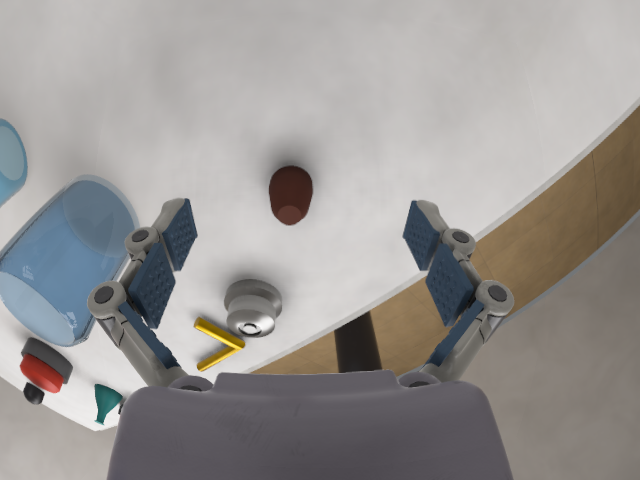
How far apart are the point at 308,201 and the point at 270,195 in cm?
2.1

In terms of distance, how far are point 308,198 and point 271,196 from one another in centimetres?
2.0

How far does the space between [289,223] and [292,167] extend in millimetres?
36

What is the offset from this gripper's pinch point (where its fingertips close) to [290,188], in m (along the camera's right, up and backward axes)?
(-0.006, 0.015, -0.009)

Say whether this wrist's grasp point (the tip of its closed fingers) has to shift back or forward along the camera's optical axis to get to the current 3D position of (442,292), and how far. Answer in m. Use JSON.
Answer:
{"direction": "back", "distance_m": 0.033}

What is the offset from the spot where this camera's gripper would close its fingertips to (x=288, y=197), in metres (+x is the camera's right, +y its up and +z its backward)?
(-0.007, 0.010, -0.005)

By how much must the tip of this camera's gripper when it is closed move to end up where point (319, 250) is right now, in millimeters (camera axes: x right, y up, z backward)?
(9, -19, -67)

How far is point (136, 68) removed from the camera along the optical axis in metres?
0.12

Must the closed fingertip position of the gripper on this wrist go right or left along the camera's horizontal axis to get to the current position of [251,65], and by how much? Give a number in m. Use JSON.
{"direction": "left", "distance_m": 0.026}

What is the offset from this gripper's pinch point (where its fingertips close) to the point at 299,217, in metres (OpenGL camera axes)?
(-0.001, 0.000, -0.008)

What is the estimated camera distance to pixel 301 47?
12.4cm

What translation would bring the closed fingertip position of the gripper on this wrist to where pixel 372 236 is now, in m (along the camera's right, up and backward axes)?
(0.046, -0.009, -0.062)

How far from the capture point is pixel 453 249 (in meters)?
0.11

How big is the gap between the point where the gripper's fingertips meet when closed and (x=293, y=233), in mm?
57

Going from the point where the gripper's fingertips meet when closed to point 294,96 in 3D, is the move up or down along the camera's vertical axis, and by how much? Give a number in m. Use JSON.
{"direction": "up", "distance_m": 0.064}

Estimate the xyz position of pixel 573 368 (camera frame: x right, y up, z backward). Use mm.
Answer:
(1729, -876, -1308)

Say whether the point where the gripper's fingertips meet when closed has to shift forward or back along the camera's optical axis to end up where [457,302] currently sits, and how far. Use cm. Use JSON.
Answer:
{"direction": "back", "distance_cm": 4.5}

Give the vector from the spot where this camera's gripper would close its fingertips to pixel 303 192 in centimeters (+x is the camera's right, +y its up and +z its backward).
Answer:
(0.1, 1.3, -1.1)

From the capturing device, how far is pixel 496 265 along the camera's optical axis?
58.64 inches

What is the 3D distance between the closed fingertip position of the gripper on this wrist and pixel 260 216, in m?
0.06
